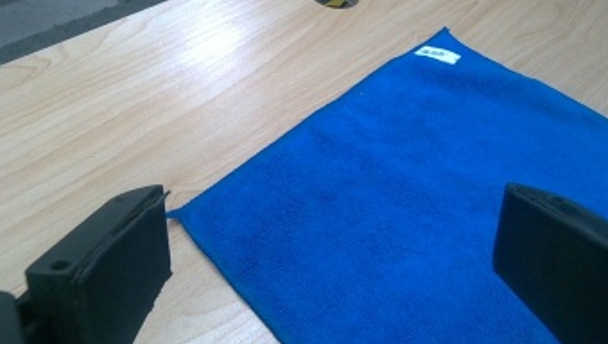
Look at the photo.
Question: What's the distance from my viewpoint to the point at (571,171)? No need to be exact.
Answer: ~28 centimeters

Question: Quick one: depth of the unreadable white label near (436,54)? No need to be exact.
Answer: ~34 centimeters

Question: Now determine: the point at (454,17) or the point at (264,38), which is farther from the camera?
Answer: the point at (454,17)

